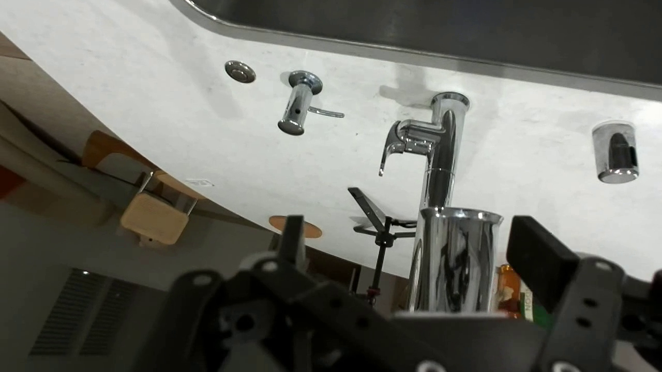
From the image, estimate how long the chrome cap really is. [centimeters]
7.8 cm.
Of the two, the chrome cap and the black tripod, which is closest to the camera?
The chrome cap.
